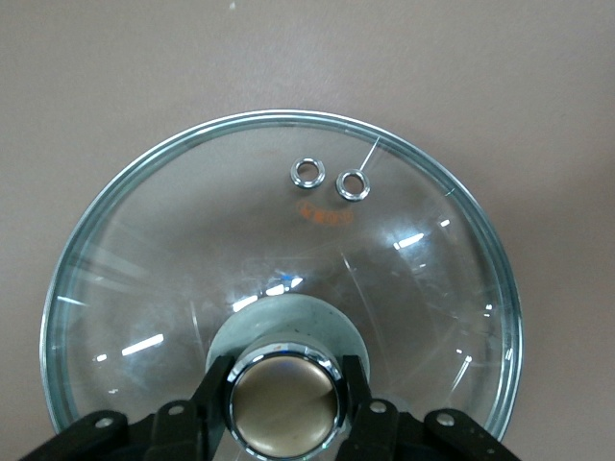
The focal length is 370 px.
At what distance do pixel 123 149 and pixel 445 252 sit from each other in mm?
174

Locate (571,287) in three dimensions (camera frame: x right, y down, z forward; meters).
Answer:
(0.149, 0.030, 0.211)

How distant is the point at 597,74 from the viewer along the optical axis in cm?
19.0

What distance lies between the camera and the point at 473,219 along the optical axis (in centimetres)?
19.3

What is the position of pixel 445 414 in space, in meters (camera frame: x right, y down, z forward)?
(0.039, 0.052, 0.108)

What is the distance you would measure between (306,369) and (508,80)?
0.173 metres

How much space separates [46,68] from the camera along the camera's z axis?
17.6 cm

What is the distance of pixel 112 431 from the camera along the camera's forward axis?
0.337 feet

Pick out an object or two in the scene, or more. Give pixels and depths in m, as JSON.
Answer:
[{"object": "lid", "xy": [287, 220], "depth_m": 0.193}]

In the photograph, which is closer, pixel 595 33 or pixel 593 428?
pixel 595 33

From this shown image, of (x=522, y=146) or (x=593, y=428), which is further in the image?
(x=593, y=428)

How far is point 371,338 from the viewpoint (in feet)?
0.674

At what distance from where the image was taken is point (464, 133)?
192mm

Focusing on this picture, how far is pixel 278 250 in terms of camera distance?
0.196 metres

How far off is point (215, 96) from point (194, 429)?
0.147 meters

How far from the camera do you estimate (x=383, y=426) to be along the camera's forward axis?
105 mm

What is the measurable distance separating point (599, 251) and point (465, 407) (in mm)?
117
